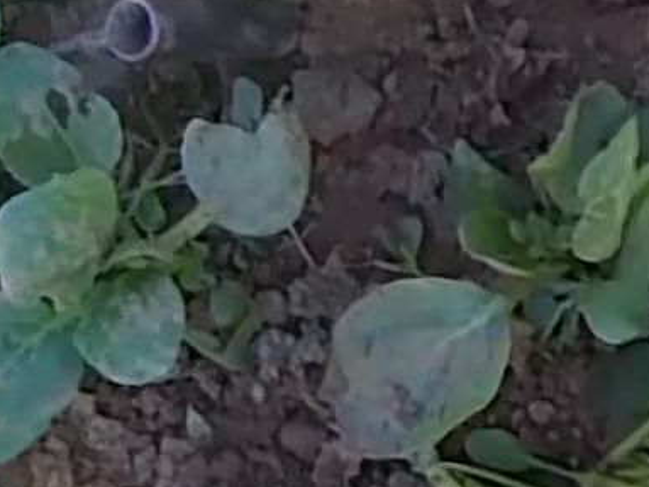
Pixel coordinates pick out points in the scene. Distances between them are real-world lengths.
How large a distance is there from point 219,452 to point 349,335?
8.0 cm

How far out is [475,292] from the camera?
15.29 inches

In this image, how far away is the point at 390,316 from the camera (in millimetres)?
401

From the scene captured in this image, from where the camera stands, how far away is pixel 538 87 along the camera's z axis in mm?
468

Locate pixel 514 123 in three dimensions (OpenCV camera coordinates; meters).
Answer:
(0.079, -0.050, 0.464)

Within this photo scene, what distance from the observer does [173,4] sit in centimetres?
40.2

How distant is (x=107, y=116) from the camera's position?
408 millimetres

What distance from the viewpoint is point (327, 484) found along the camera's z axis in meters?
0.444

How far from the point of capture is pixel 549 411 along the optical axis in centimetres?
44.8

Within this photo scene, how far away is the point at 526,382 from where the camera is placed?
1.479ft

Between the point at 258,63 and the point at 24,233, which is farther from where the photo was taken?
the point at 258,63

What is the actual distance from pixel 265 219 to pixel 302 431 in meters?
0.090

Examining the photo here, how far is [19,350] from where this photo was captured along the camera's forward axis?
0.397 meters

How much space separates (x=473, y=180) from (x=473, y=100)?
4.3 centimetres

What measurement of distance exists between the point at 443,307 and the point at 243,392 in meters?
0.101

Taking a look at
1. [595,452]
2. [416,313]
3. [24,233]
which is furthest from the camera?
[595,452]

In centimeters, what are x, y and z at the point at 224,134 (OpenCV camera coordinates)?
(-3.6, -3.9, 39.8)

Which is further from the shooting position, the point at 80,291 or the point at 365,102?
the point at 365,102

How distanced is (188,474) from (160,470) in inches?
0.45

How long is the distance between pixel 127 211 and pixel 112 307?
0.062 meters

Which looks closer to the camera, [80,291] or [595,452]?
[80,291]

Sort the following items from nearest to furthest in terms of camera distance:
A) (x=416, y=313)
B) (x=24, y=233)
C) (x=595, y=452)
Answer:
(x=24, y=233)
(x=416, y=313)
(x=595, y=452)

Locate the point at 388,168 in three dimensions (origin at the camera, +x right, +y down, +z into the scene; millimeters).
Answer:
(27, -31, 464)
